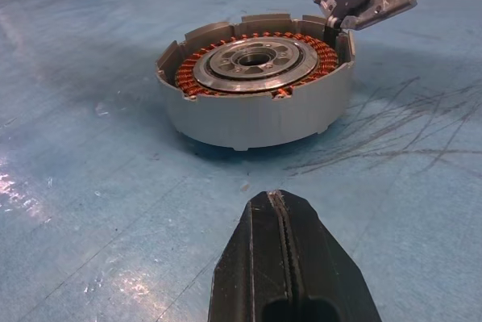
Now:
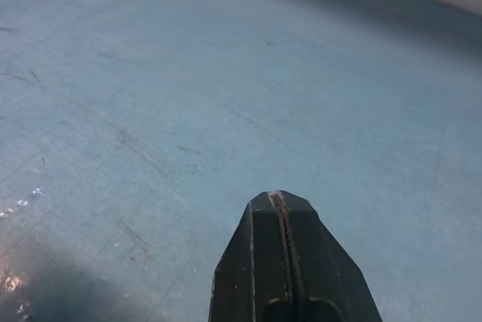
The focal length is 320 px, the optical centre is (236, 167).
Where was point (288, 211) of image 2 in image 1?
on the gripper
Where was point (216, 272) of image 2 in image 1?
on the gripper
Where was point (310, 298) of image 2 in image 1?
on the gripper
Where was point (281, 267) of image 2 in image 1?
on the gripper
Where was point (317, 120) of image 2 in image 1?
out of view
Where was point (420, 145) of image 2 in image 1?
out of view
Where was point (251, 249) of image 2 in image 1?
on the gripper
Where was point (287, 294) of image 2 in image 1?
on the gripper
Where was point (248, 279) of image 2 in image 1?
on the gripper
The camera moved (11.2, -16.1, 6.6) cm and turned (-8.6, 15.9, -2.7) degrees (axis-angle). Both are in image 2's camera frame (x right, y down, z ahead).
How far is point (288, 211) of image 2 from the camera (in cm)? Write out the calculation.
Same point in image 1: it moves with the camera, so can't triangulate
Depth ≈ 7.9 cm
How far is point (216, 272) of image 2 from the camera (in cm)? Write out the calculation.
Same point in image 1: it moves with the camera, so can't triangulate
Depth ≈ 6.9 cm
